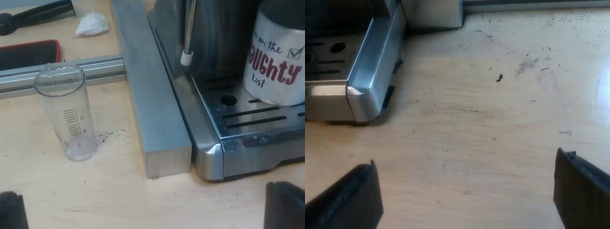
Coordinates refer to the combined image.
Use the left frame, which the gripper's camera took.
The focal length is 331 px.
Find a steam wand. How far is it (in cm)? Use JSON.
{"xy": [189, 33], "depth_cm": 37.0}
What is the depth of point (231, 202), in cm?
35.2
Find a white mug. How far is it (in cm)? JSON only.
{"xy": [278, 63], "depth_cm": 32.9}
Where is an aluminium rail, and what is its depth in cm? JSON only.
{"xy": [26, 79], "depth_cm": 47.0}
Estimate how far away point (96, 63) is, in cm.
49.0
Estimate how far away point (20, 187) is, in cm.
38.1
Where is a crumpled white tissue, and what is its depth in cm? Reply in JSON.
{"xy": [91, 23], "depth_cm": 57.3}
